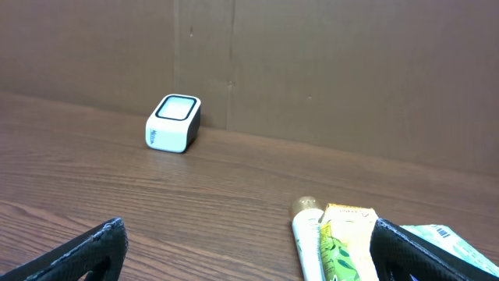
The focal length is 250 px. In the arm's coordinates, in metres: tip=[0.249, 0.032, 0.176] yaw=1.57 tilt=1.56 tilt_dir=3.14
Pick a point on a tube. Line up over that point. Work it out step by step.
Tube: at (306, 211)
Spot straight below the gripper: below the picture
Offset right in the picture ≈ 0.091 m
Offset up in the picture ≈ 0.187 m
Picture right, in the arm's axes = (cos(yaw), sin(yaw)) = (cos(1.57), sin(1.57)) = (0.001, 1.000)
Picture up, in the arm's axes = (-sin(yaw), cos(yaw)) = (-1.000, 0.001)
Move = offset right · picture right + offset up · picture up = 0.091 · (0.001, 1.000) + 0.187 · (-1.000, 0.001) = (-0.187, 0.091) m
Goal = tip + move = (0.249, 0.032) + (-0.187, 0.091) = (0.062, 0.123) m
Length of the move = √((-0.187)² + 0.091²) = 0.208 m
Lined up before moving (within 0.02 m)? 0.208 ≥ 0.02, so no
